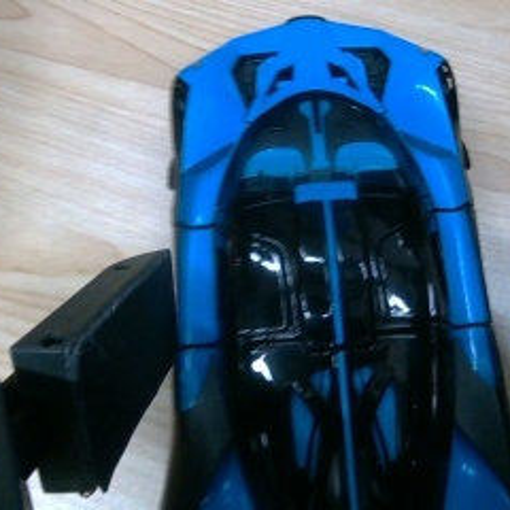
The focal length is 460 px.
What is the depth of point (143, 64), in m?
0.138
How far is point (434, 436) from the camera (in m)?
0.072
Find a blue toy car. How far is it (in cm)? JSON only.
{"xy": [343, 402], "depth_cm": 7.2}
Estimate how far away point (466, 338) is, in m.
0.084
